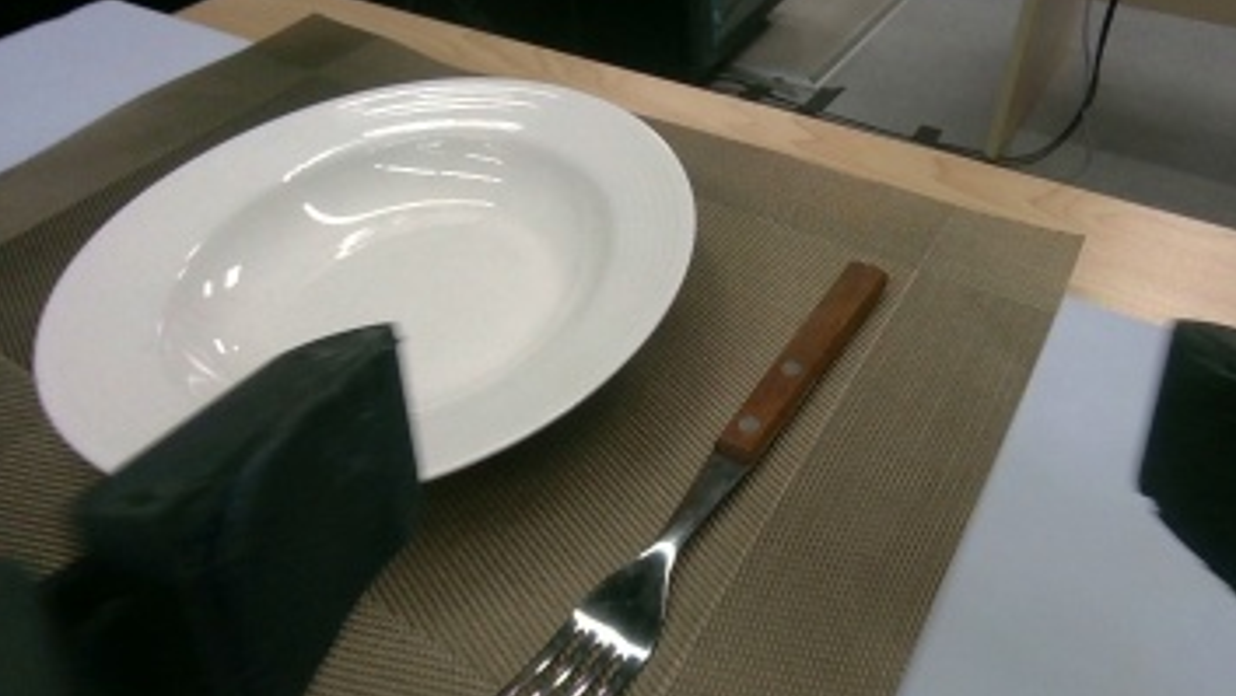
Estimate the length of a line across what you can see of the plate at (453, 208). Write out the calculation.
Real size: about 20.9 cm
Edges: (69, 269), (682, 282)
Apparent size = sqrt((682 - 69)^2 + (282 - 269)^2) = 613 px
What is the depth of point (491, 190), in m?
0.314
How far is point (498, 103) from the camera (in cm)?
32.2
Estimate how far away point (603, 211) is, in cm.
28.3
